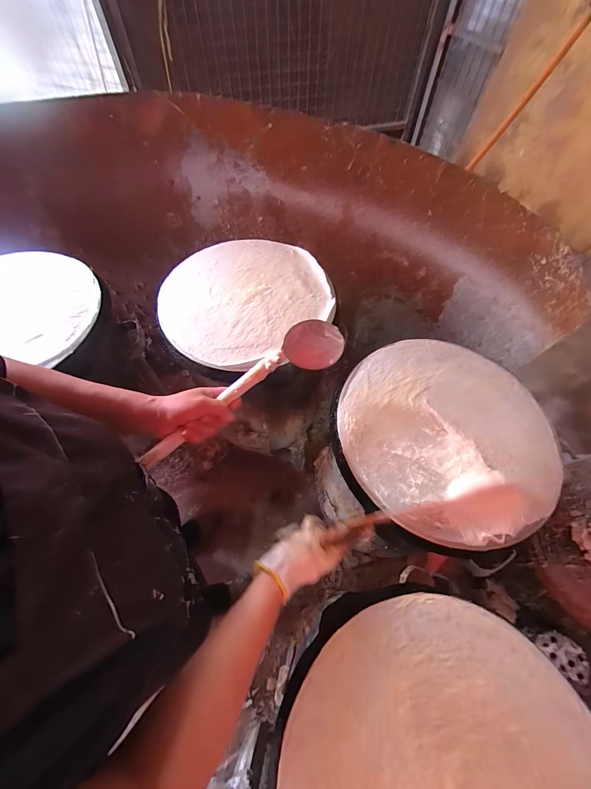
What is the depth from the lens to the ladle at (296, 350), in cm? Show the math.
Edge pixels: (137, 461), (344, 342)
True size across the view ≈ 35.8 cm
Apparent size = √((344 − 137)² + (461 − 342)²) = 239 px
Focal length ≈ 310 px
Depth = focal length × true size / apparent size = 310 × 35.8 / 239 = 46.4 cm
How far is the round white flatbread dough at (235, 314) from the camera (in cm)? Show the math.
Edge pixels: (156, 305), (336, 305)
True size across the view ≈ 40.1 cm
Apparent size = 336 − 156 = 180 px
Depth = focal length × true size / apparent size = 310 × 40.1 / 180 = 69.1 cm
